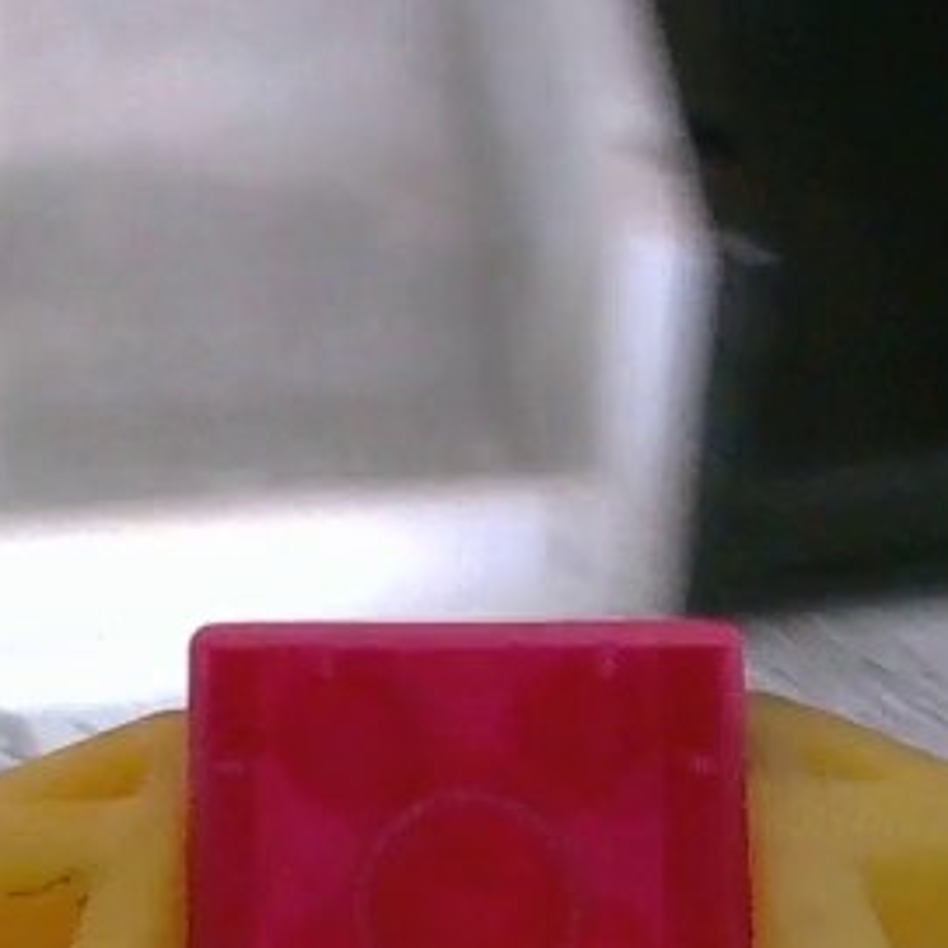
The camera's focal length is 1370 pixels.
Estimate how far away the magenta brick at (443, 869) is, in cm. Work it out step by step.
Actual size: about 2.9 cm
Endpoints: (187, 869), (750, 869)
Size in the image = 750 - 187 = 563 px
Distance = focal length * actual size / size in the image = 1370 * 2.9 / 563 = 7.1 cm
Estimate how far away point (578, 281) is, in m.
0.21
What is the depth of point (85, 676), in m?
0.20
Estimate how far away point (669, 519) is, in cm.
19.9
